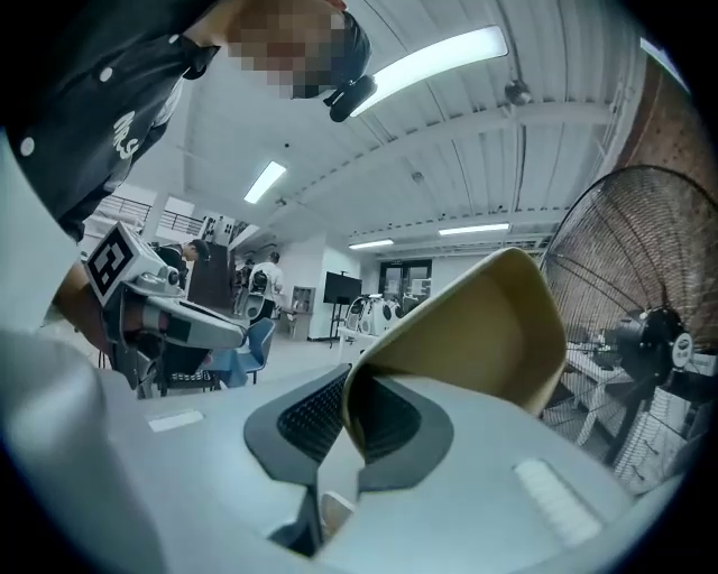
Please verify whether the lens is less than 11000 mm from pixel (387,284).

Yes.

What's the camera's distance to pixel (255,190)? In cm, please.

200.8 cm.

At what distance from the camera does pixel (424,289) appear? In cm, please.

430.2 cm.

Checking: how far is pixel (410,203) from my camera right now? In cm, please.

272.2 cm.

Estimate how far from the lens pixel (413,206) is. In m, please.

2.819 m.

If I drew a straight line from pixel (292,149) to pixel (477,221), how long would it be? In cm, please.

318.8 cm.

